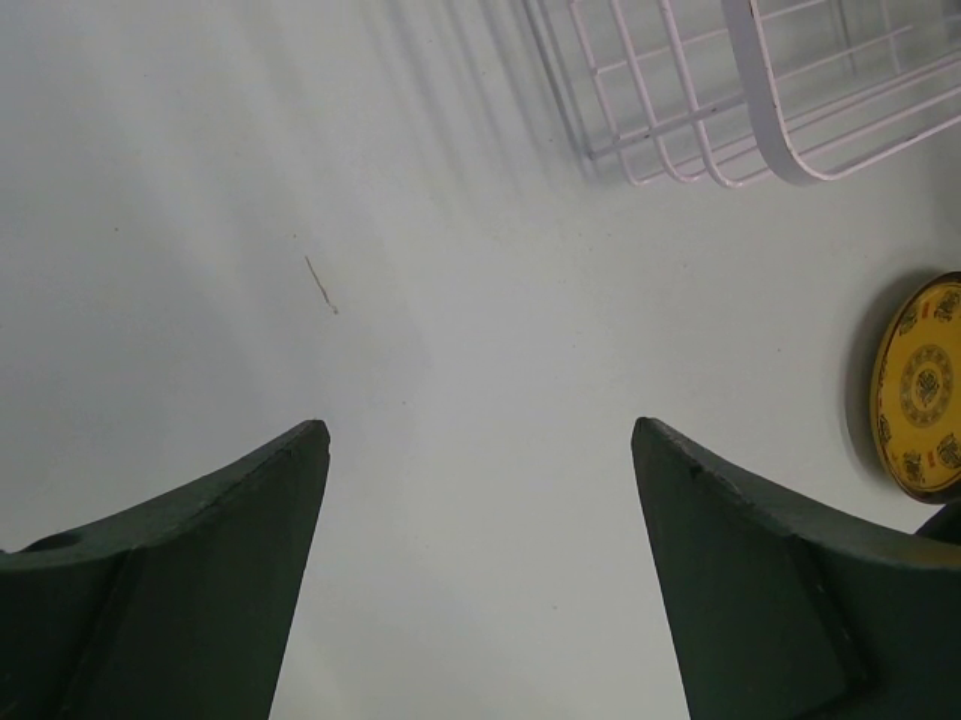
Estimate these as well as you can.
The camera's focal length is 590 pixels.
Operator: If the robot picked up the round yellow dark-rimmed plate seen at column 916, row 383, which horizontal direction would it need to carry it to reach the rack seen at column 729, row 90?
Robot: left
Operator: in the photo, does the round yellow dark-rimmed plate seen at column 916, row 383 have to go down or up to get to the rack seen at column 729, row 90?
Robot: up
